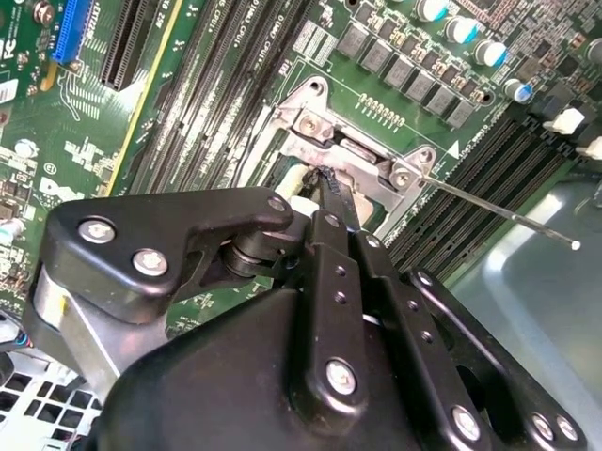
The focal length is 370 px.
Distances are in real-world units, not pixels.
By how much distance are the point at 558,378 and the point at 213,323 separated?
0.138 meters

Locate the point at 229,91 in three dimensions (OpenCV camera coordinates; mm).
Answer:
(-27, -51, 145)

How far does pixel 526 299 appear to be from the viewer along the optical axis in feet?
0.545

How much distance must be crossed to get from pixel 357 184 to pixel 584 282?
99 mm

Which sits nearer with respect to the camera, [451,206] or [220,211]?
[220,211]

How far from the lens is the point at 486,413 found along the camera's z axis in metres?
0.094

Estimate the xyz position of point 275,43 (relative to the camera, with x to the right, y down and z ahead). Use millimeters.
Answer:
(-9, -66, 137)

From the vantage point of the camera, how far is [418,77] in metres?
0.139

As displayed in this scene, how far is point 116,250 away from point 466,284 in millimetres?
178

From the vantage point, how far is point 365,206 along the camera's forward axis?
6.55 inches

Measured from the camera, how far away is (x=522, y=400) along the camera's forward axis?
0.286ft

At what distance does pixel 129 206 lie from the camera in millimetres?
83

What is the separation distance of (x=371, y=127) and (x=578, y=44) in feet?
0.271

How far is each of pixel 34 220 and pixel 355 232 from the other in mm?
153

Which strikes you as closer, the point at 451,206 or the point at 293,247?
the point at 293,247

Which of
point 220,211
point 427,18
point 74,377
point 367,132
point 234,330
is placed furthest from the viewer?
point 74,377

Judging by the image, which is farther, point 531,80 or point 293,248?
point 531,80

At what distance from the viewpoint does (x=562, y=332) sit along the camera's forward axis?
0.479 ft

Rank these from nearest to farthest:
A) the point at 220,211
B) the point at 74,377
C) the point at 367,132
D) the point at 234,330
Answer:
1. the point at 234,330
2. the point at 220,211
3. the point at 367,132
4. the point at 74,377

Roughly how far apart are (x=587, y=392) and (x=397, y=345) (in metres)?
0.095

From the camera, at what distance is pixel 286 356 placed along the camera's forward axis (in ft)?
0.241

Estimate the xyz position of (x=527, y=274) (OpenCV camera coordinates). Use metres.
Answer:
(0.106, 0.024, 0.172)

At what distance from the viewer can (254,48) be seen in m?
0.137
